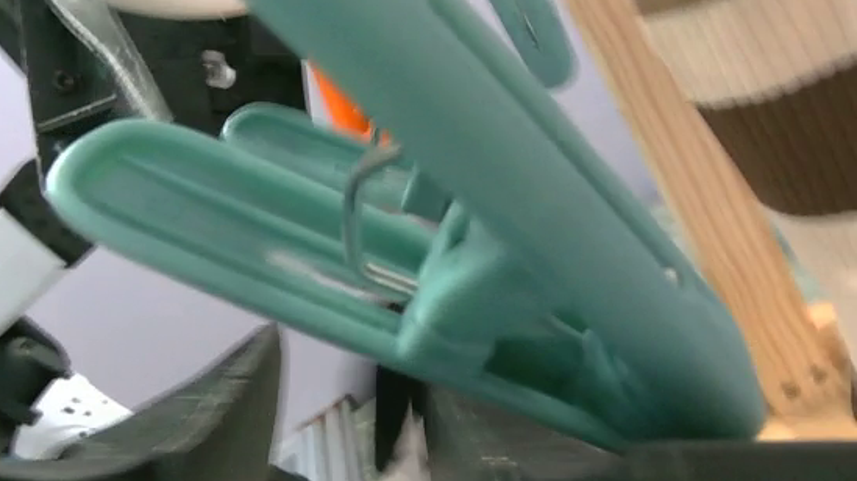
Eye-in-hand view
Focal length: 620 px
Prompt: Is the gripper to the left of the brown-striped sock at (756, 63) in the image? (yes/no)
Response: Yes.

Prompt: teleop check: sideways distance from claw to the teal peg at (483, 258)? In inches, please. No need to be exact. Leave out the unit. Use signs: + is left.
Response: -1

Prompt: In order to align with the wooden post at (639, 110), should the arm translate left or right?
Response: right

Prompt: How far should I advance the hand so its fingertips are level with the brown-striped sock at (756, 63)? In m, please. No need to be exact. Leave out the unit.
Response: 0.12

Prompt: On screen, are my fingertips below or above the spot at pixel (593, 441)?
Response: Above.

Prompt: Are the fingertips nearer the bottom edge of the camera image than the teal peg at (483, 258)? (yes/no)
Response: Yes.

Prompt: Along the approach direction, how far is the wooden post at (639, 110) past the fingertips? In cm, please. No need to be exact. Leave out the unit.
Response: 21

